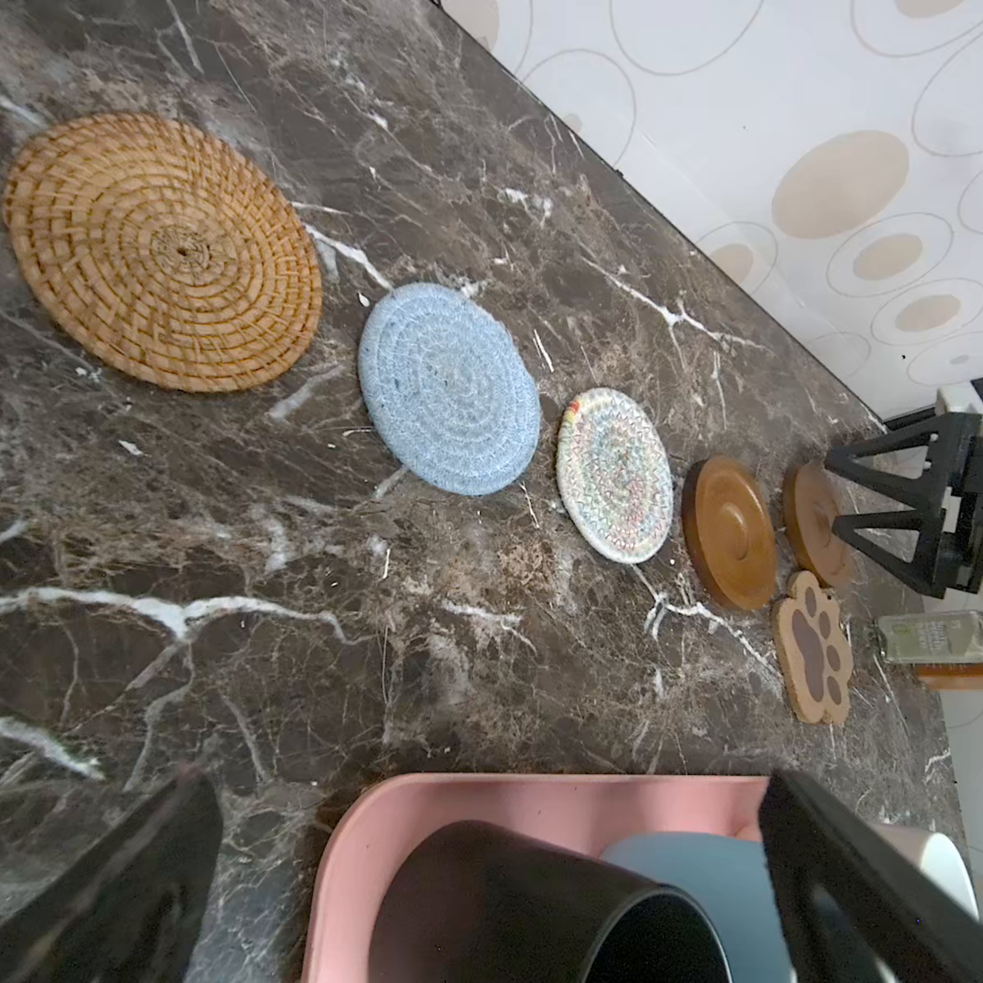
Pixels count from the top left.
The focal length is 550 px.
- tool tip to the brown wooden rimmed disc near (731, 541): 14 inches.
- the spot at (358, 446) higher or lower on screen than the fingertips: Higher.
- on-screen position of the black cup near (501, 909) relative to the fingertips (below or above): Below.
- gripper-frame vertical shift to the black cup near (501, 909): 4 inches down.
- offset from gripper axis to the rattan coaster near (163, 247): 5 inches left / 3 inches up.
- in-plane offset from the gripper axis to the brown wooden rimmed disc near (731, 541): 7 inches right / 5 inches down.
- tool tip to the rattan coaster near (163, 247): 9 inches.
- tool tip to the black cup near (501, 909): 4 inches.
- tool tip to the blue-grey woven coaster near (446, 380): 8 inches.
